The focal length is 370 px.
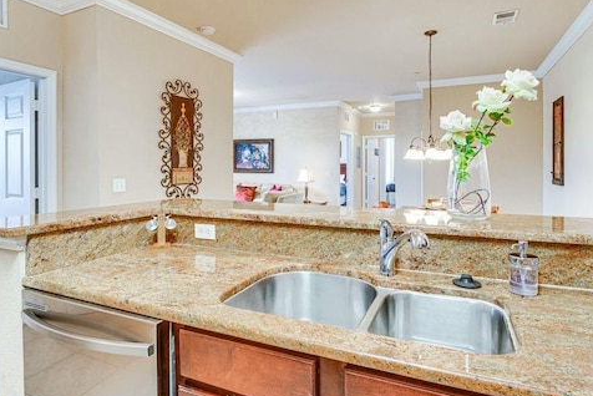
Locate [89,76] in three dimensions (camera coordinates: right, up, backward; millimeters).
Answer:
(-1597, 945, -2886)

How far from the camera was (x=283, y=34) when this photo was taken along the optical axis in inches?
142

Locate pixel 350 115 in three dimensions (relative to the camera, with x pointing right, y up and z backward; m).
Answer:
(1.24, 1.89, -8.18)

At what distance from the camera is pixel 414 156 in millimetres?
3988

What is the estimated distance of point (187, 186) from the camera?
3737 millimetres

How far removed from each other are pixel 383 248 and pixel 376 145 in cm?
920

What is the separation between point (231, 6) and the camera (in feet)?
9.78

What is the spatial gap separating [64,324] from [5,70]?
8.07 feet

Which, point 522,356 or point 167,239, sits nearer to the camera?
point 522,356

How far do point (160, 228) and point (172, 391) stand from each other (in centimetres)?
90

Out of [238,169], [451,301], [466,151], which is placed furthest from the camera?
[238,169]

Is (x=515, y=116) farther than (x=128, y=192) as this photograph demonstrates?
Yes

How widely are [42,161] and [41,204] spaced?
13.9 inches

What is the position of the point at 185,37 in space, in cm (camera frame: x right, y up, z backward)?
(-108, 157, -357)

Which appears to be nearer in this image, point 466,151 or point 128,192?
point 466,151

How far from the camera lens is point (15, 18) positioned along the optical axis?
2.74 m

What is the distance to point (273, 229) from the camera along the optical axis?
5.31 ft

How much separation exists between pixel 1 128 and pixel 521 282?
4.00 meters

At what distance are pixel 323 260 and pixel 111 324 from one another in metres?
0.76

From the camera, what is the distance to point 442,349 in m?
0.80

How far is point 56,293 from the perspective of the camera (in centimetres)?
127

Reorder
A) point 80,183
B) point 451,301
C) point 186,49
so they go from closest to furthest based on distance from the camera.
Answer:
point 451,301, point 80,183, point 186,49

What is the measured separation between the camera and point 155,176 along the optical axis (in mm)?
3365
